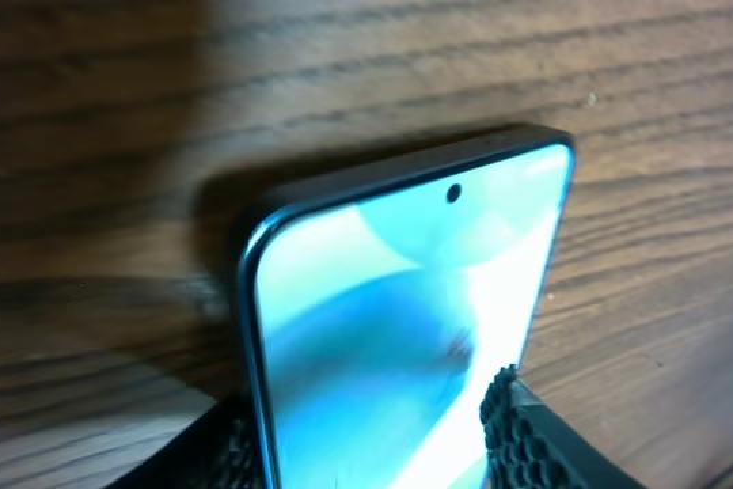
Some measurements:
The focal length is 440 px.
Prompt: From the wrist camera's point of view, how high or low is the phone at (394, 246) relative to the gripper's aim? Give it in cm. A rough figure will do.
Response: Up by 4 centimeters

